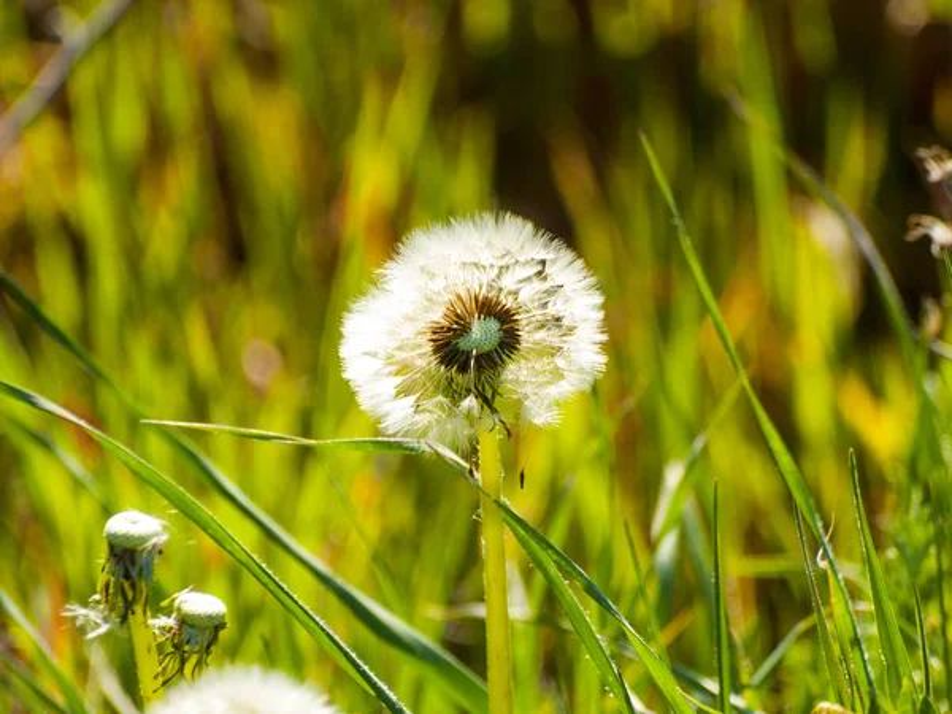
1. Confirm or deny: the dandelion seed @ x=475, y=332 is wider than 90mm. (yes/no)
no
2. How wide does the hand have to open to take the green stem @ x=145, y=656? Use mm. Tell me briefly.
4mm, roughly.
